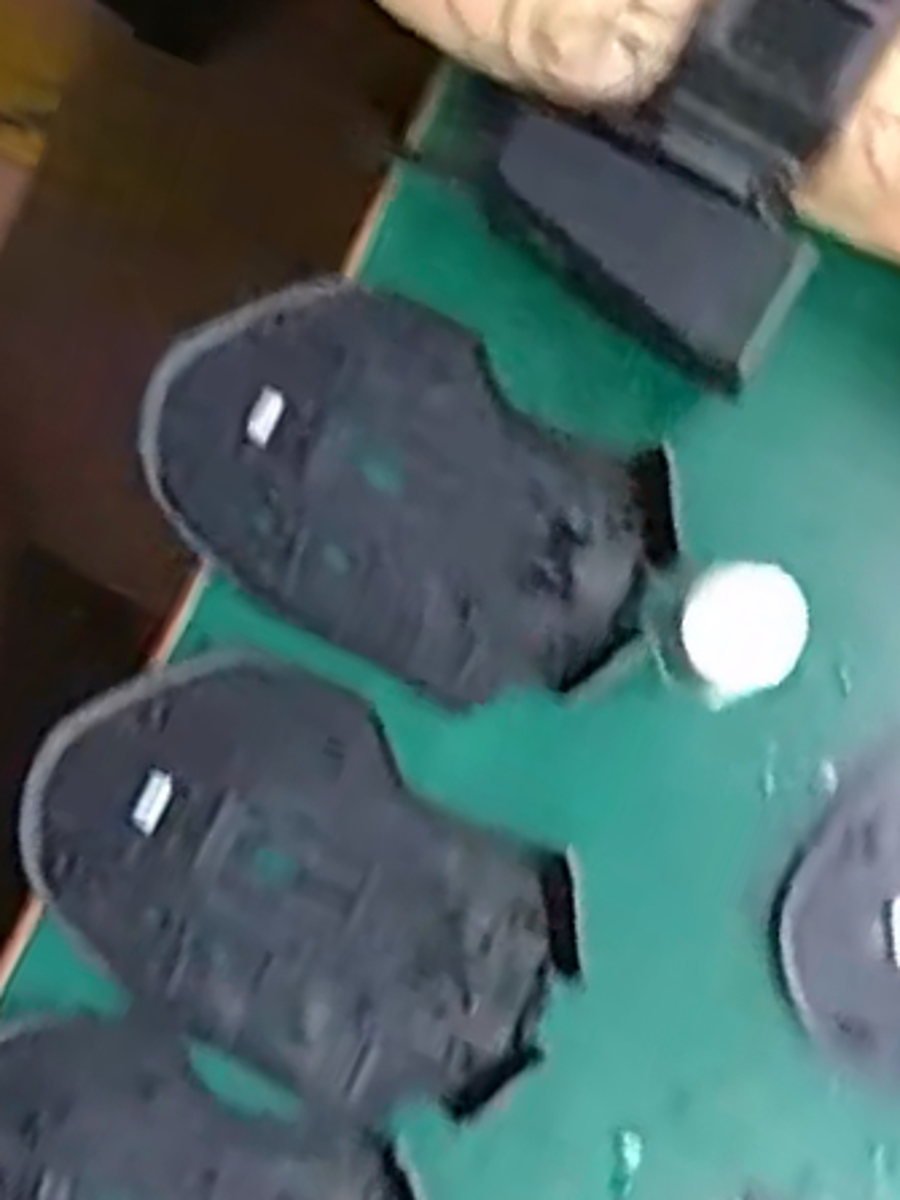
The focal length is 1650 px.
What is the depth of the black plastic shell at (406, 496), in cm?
36.1
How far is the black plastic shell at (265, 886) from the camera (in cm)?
34.3
